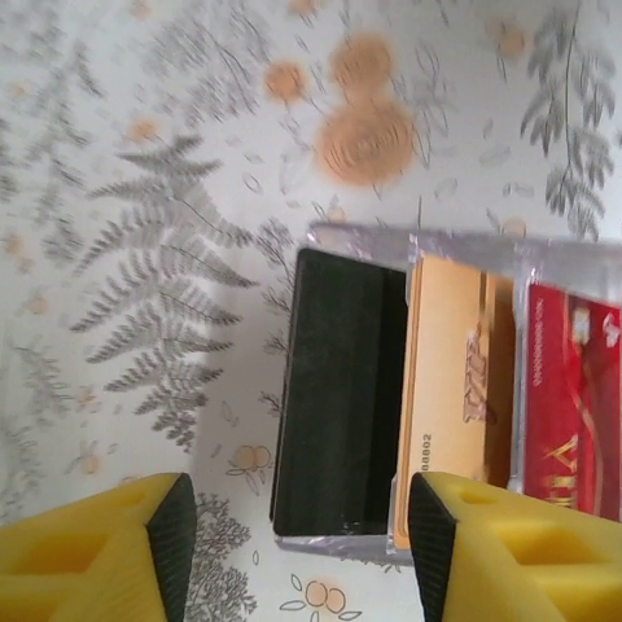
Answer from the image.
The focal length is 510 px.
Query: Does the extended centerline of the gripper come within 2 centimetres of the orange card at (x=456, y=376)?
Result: no
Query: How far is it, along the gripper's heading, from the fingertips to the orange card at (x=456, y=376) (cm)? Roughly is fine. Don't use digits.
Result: seven centimetres
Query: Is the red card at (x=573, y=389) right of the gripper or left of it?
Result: right
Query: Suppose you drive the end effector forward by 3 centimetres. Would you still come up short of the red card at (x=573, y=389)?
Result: yes
